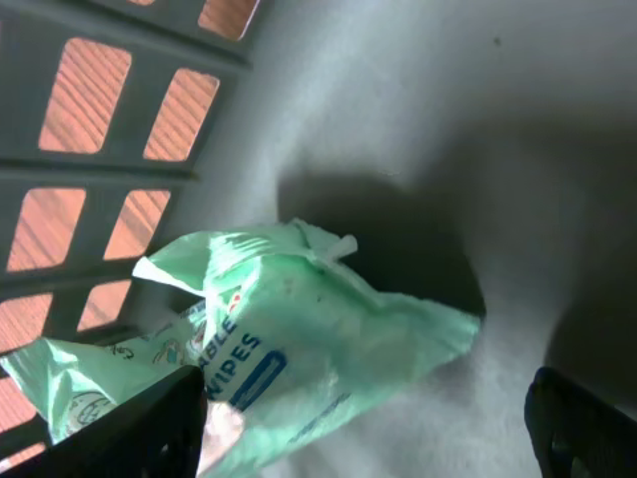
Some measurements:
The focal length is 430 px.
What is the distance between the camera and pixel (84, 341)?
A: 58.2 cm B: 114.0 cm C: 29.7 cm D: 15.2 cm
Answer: D: 15.2 cm
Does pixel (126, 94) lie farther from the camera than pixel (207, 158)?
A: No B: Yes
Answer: A: No
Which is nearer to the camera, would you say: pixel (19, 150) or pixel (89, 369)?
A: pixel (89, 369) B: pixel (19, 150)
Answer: B: pixel (19, 150)
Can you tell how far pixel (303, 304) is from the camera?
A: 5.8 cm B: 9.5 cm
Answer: B: 9.5 cm
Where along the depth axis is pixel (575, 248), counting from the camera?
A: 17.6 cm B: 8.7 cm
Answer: B: 8.7 cm
